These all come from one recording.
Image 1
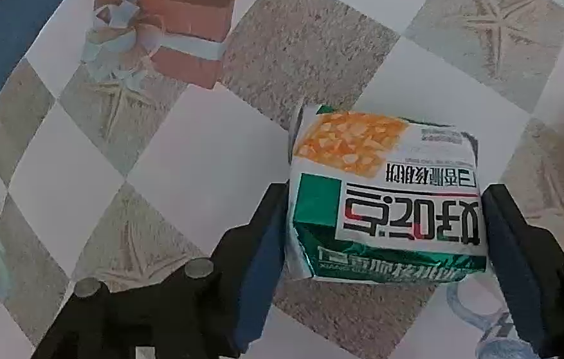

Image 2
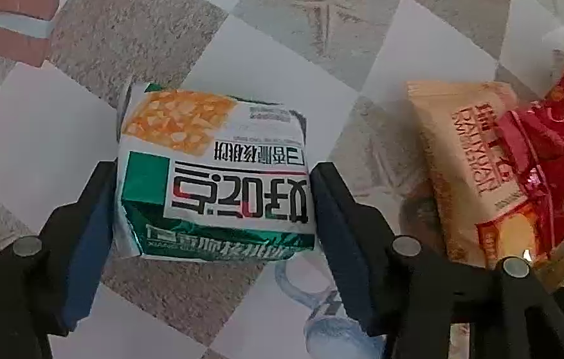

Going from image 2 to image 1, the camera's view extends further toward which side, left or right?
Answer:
Left.
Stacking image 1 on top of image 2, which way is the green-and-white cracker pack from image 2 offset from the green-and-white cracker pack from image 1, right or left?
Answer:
Left.
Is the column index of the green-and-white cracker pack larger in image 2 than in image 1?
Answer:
No.
